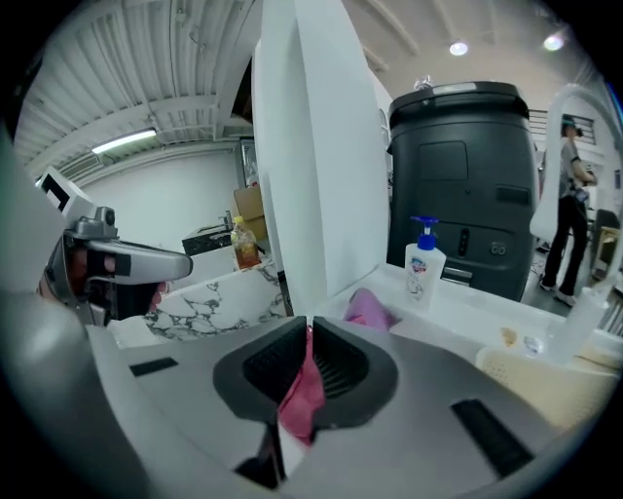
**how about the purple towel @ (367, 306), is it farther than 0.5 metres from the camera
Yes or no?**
no

